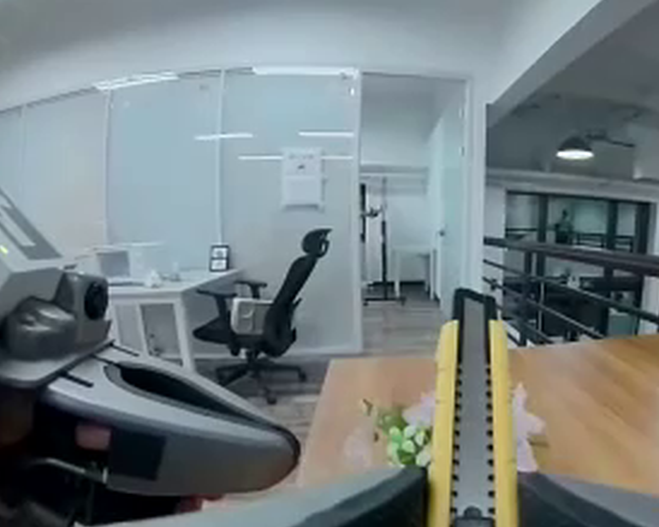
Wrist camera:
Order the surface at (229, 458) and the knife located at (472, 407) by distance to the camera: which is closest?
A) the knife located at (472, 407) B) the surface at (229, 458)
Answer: A
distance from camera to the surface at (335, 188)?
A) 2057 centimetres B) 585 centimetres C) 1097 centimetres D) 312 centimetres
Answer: D
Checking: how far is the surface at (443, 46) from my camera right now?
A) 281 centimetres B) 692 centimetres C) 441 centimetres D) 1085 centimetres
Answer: A
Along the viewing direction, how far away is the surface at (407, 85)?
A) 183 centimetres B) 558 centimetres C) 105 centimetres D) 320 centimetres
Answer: D
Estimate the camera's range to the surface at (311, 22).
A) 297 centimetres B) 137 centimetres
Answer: A
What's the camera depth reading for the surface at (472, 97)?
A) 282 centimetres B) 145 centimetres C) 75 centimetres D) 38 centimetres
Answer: A
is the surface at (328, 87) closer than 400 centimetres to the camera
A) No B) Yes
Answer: B
